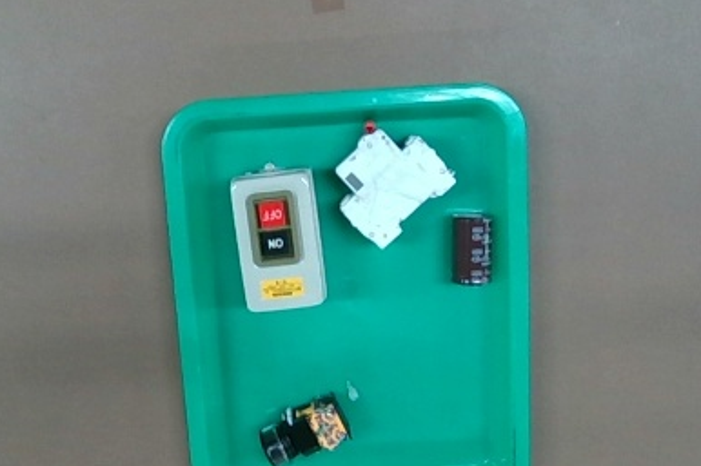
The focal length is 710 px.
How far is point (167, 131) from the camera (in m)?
0.511
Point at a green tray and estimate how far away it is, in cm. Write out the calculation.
Location: (429, 349)
Edge pixels: (177, 310), (528, 295)
Apparent size = sqrt((528 - 177)^2 + (310 - 295)^2) = 351 px
True size: about 26.2 cm
Depth = focal length * true size / apparent size = 710 * 26.2 / 351 = 53.0 cm
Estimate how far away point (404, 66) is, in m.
0.520
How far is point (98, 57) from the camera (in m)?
0.526
